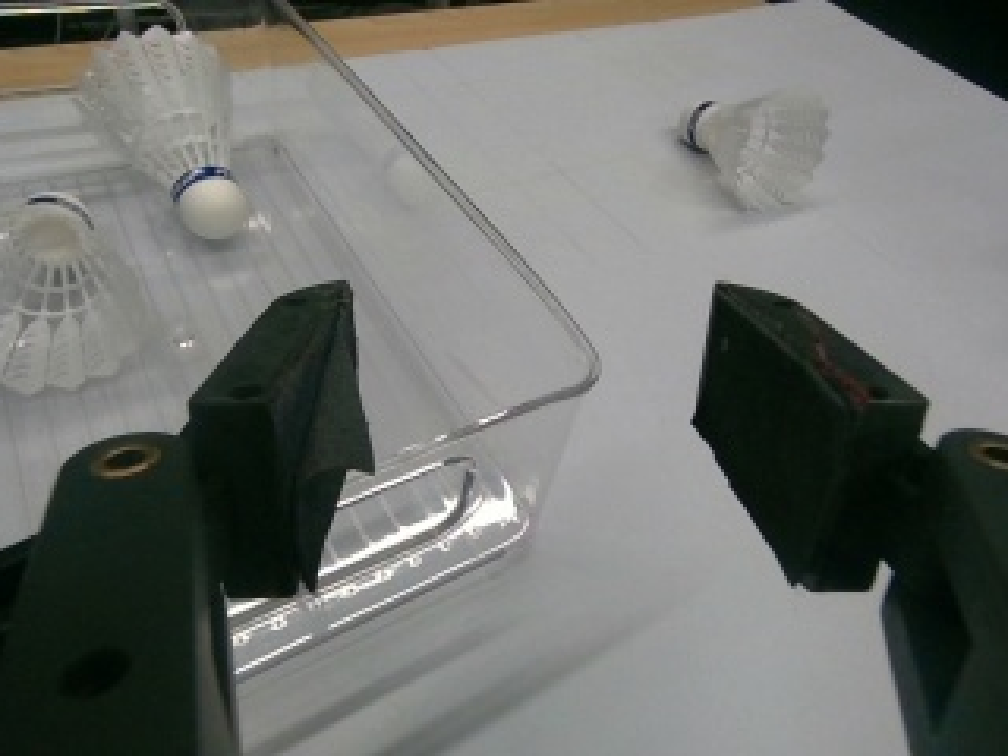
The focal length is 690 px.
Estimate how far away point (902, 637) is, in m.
0.07
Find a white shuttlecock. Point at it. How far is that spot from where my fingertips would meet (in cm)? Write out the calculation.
Where the fingertips would meet: at (528, 349), depth ≈ 10.8 cm
White shuttlecock: at (155, 102), depth ≈ 26.5 cm
Ahead = object depth − fingertip depth = 26.5 − 10.8 = 15.7 cm
Right of the fingertips ≈ -13.9 cm
Down from the fingertips ≈ -10.4 cm
Total distance = √(ahead² + right² + down²) = √(15.7² + (-13.9)² + (-10.4)²) = 23.4 cm
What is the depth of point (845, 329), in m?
0.31
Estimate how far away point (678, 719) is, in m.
0.19
